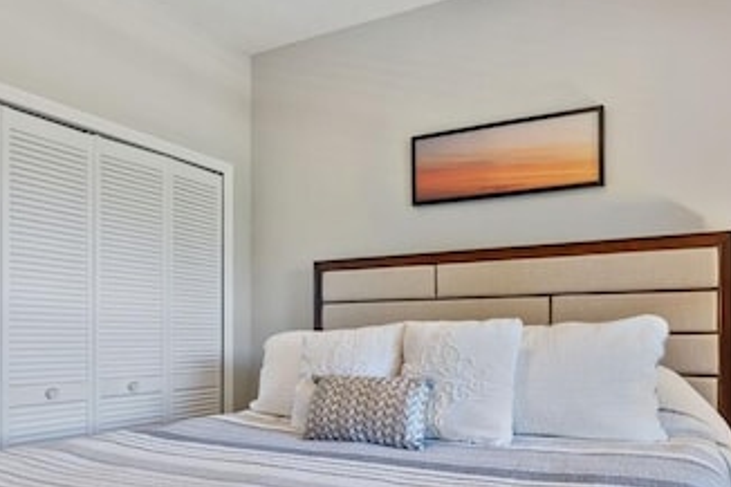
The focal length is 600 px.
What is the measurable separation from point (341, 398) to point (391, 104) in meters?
1.69

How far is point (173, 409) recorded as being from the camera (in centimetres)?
300

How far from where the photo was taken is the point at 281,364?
2.56 metres

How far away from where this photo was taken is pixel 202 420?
238cm

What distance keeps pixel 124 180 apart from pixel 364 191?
1098mm

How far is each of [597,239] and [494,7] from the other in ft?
3.88

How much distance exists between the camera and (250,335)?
346cm

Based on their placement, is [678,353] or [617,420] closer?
[617,420]

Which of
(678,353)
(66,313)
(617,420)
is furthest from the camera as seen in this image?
(66,313)

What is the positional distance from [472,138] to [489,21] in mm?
539

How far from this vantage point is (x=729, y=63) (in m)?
2.29

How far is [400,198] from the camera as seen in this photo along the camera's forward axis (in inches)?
120

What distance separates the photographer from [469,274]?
8.75 ft

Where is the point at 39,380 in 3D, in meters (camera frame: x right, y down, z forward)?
(-1.26, 0.55, 2.49)

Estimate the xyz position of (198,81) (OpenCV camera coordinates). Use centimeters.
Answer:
(-83, -80, 337)

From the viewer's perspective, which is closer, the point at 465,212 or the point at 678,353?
the point at 678,353

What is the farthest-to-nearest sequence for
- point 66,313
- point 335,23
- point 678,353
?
point 335,23 > point 66,313 > point 678,353

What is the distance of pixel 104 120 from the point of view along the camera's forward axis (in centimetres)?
284

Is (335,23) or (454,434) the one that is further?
(335,23)

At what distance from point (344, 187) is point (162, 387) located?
1.33 m

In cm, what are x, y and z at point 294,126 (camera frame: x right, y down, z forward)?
(-36, -61, 346)

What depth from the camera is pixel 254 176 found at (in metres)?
3.58

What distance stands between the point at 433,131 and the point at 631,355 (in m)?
1.52
